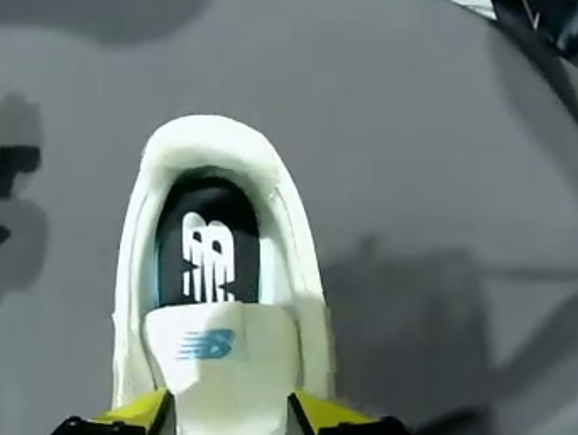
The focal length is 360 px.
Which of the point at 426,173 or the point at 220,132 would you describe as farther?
the point at 426,173

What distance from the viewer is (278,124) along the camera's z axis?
0.838ft

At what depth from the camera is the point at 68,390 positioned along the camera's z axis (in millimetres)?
199

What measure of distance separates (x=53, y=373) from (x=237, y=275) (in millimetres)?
163

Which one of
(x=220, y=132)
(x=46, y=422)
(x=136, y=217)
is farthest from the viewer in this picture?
(x=46, y=422)

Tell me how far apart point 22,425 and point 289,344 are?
0.235 m

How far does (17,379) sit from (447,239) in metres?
0.346

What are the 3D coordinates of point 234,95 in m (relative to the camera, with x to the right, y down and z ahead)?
(-0.039, -0.093, 0.258)

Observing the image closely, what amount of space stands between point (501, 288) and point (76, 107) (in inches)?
14.54

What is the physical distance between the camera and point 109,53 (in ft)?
0.854

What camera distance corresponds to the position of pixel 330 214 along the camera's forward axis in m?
0.244

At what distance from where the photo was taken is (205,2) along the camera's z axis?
27.9cm

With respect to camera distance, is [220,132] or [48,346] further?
[48,346]

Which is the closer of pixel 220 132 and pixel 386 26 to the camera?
pixel 220 132

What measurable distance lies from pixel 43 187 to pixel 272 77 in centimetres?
19.8

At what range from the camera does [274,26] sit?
27.7cm

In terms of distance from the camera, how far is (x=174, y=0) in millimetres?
278

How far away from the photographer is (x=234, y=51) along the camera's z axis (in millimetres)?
268

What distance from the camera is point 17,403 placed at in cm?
19.0

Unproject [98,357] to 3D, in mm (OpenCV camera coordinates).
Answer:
(-130, 95, 208)

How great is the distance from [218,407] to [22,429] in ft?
0.662

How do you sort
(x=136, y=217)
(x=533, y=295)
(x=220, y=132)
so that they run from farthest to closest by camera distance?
(x=533, y=295), (x=136, y=217), (x=220, y=132)

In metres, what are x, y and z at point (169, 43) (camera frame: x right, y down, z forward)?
(-0.095, -0.150, 0.266)
